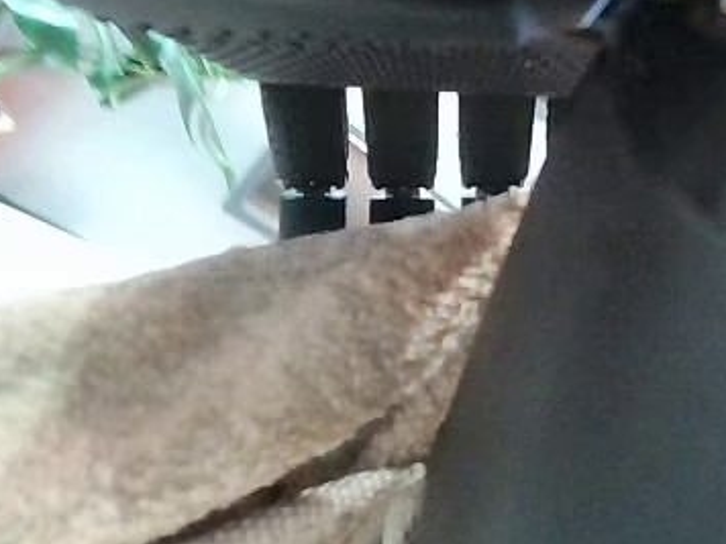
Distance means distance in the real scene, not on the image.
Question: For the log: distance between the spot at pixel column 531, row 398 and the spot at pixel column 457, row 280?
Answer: Approx. 26 millimetres

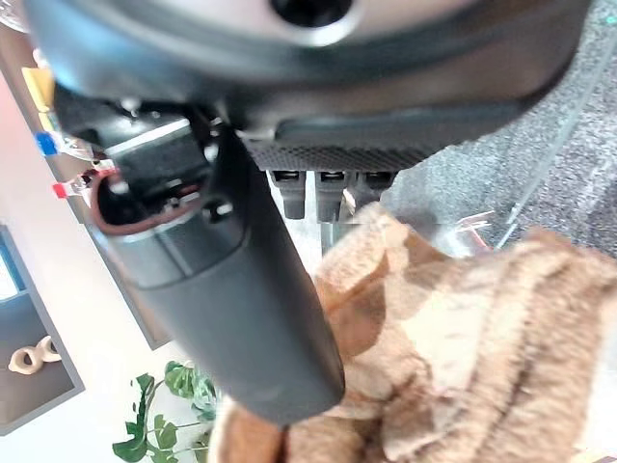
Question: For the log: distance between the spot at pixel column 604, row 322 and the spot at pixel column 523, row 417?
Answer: Approx. 40 millimetres

